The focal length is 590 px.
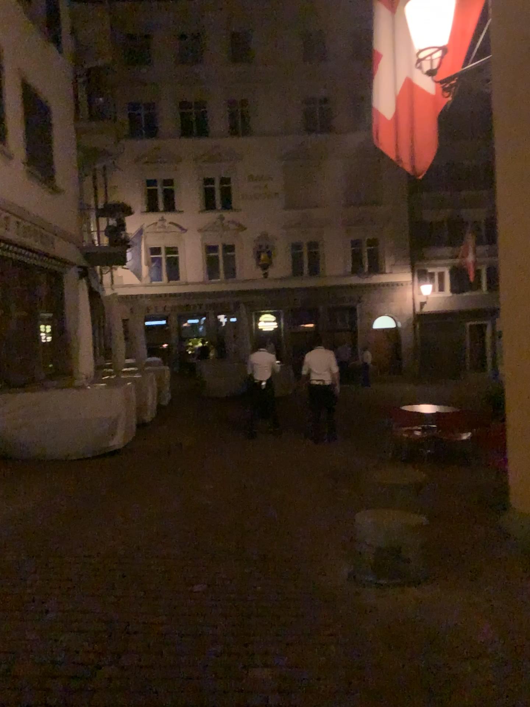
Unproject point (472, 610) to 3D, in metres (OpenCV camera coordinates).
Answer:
(1.18, 1.50, 3.33)

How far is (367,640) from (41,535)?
282 cm

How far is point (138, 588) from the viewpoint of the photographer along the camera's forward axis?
3.71 m

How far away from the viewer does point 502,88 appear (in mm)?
4230

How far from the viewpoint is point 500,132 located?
4.34 meters

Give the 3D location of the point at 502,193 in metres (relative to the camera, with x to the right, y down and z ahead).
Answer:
(1.79, -1.14, 4.39)

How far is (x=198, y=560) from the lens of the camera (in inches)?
165

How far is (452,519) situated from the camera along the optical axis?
15.6 ft

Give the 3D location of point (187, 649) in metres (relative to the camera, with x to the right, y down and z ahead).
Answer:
(-0.39, 1.56, 3.02)

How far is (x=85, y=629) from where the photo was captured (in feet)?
10.5

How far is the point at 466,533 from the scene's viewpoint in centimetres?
447

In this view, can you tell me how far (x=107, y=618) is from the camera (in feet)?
10.9

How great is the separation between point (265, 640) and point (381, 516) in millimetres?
1313

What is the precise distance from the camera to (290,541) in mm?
4602
